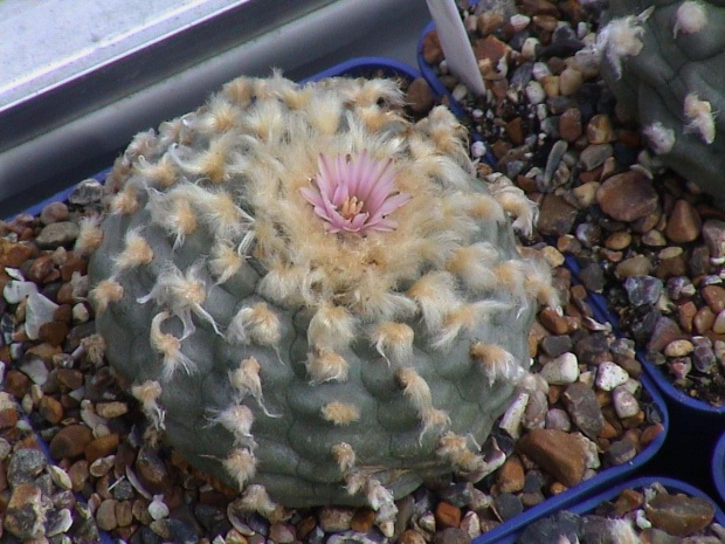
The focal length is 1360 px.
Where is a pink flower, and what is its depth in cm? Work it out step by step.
Pixel: (354, 193)
Edges: (302, 187), (405, 202)
Span in pixels = sqrt((405 - 302)^2 + (202 - 187)^2) = 104 px
True span ≈ 1.9 cm
Depth = focal length * true span / span in pixels = 1360 * 1.9 / 104 = 24.8 cm
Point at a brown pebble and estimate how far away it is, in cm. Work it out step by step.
Pixel: (679, 514)
Edges: (644, 509), (713, 516)
Span in pixels = sqrt((713 - 644)^2 + (516 - 509)^2) = 69 px
True span ≈ 1.5 cm
Depth = focal length * true span / span in pixels = 1360 * 1.5 / 69 = 29.6 cm
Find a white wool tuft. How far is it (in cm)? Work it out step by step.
Pixel: (699, 117)
Edges: (690, 93), (710, 143)
Span in pixels = sqrt((710 - 690)^2 + (143 - 93)^2) = 54 px
True span ≈ 1.1 cm
Depth = focal length * true span / span in pixels = 1360 * 1.1 / 54 = 27.7 cm
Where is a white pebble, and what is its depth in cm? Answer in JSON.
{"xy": [515, 415], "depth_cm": 29.6}
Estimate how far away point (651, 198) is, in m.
0.316
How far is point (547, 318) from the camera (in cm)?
31.1
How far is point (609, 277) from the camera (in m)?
0.318
